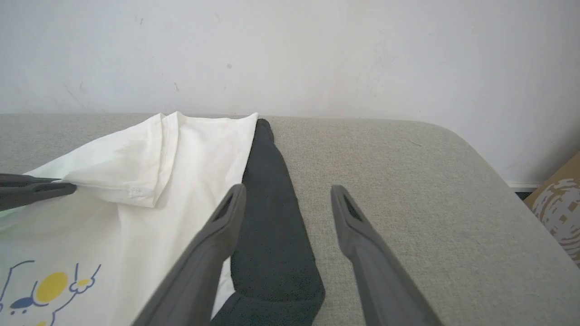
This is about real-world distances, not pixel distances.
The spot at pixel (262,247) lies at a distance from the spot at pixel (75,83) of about 610 mm.
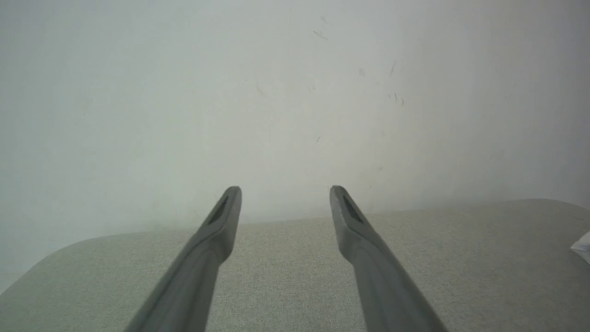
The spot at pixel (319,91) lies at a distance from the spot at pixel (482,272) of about 386 mm.
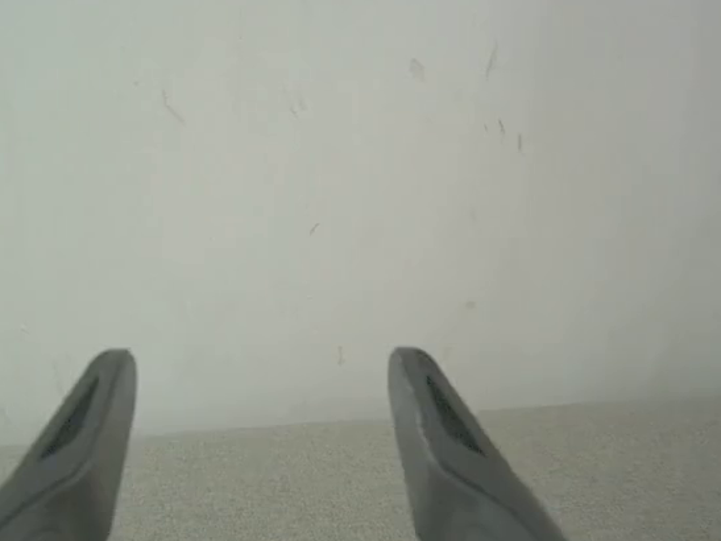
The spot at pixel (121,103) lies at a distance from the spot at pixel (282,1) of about 150 mm.
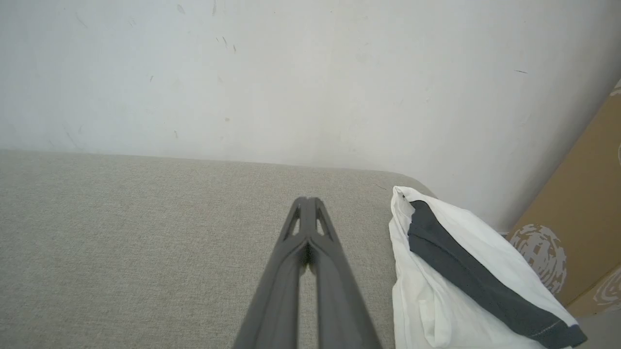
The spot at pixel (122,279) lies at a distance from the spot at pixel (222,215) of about 123 mm.
